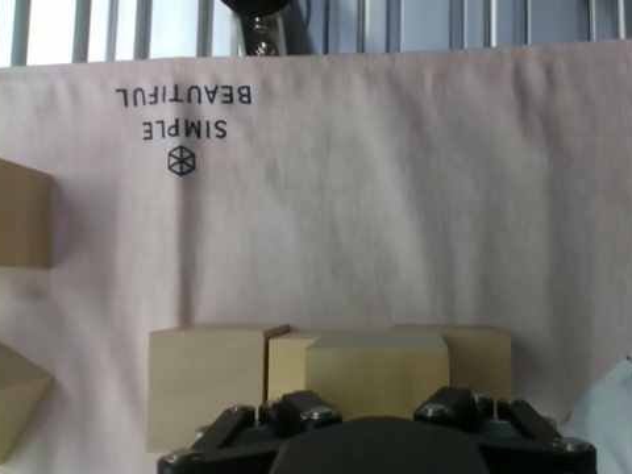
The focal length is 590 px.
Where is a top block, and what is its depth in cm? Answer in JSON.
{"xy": [5, 188], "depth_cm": 32.9}
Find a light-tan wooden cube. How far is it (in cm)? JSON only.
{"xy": [377, 373], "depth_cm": 21.3}
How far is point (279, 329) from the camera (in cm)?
33.7
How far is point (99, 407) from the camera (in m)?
0.357
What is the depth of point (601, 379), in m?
0.351
